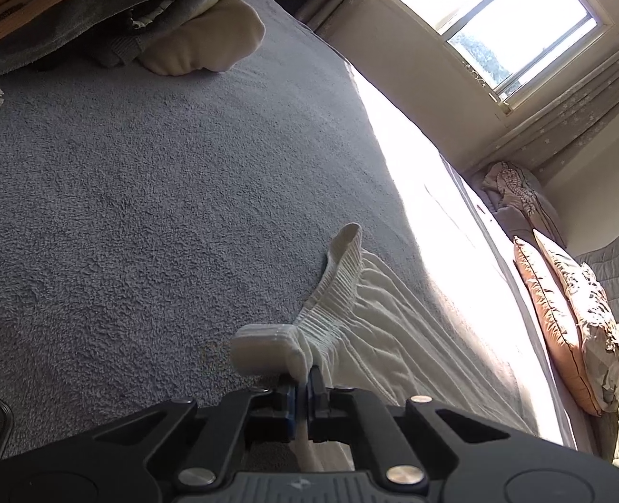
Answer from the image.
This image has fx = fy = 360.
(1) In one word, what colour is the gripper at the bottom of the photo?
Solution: Black
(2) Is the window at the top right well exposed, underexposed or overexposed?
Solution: Overexposed
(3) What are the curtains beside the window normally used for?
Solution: They are used to block light and give privacy.
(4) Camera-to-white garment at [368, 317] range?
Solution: about 0.277 metres
